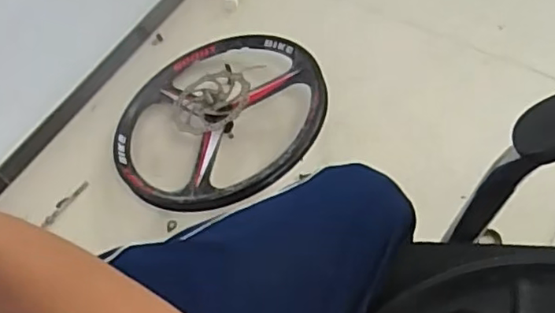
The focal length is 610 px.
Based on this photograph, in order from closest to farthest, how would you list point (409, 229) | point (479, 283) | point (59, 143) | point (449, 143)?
1. point (479, 283)
2. point (409, 229)
3. point (449, 143)
4. point (59, 143)

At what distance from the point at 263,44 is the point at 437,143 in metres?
0.403

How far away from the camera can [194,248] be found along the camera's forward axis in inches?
20.30

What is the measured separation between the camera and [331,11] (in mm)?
1370

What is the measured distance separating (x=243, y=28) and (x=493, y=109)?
559mm

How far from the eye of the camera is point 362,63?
1.321 meters

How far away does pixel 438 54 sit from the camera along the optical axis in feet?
4.260

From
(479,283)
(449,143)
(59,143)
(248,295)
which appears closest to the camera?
(479,283)

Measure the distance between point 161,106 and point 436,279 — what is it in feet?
2.780

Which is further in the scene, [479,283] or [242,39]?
[242,39]

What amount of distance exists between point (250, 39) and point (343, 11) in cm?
25.2

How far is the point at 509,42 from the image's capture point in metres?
1.275

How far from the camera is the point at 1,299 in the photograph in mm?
336

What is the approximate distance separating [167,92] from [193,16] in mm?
268

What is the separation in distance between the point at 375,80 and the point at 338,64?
8.8 cm

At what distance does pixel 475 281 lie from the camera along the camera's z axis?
472mm

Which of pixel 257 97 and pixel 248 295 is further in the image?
pixel 257 97

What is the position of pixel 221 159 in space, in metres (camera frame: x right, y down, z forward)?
(-0.112, 0.006, 1.241)

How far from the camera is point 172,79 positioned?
1288mm

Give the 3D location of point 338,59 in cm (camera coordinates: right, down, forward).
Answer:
(13.2, -21.1, 132.7)

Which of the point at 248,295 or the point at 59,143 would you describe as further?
the point at 59,143

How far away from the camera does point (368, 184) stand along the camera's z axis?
58.4 centimetres

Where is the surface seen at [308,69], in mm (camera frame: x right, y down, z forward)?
(57, -161, 1134)
